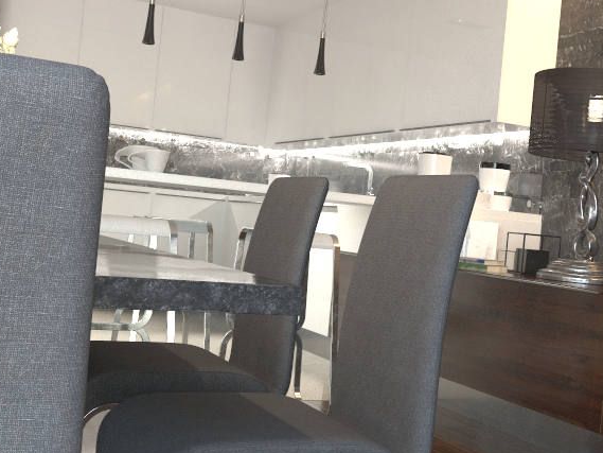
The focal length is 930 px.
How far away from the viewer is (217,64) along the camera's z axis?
8.08 m

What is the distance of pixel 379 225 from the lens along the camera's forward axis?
1.94 metres

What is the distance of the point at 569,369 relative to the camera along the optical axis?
359 centimetres

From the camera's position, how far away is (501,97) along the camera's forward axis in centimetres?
485

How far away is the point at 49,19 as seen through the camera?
758cm

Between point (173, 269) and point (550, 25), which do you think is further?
point (550, 25)

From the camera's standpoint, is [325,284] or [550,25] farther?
[325,284]

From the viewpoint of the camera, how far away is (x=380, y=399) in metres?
1.79

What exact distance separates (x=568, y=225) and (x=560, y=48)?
991 millimetres

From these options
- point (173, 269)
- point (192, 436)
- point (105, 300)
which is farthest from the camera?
point (192, 436)

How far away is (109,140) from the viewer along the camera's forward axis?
811 cm

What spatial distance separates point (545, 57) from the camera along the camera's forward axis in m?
4.95

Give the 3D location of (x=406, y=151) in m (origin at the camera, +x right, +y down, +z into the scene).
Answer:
(0.73, -0.53, 6.48)

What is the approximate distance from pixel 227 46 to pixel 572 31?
153 inches

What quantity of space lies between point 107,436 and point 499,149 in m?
4.00

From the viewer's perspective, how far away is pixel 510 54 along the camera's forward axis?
4.87 meters

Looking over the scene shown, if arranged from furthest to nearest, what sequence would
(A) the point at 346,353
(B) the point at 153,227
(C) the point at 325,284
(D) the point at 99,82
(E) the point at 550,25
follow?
(C) the point at 325,284 > (E) the point at 550,25 > (B) the point at 153,227 > (A) the point at 346,353 > (D) the point at 99,82

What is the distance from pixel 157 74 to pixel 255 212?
61.8 inches

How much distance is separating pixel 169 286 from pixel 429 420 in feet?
2.13

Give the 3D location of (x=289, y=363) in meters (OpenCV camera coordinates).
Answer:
(-0.03, 0.33, 2.31)

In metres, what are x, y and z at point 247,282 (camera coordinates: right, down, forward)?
(-0.07, 0.07, 1.27)

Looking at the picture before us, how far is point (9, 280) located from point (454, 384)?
12.5 feet

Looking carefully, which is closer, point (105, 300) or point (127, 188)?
point (105, 300)
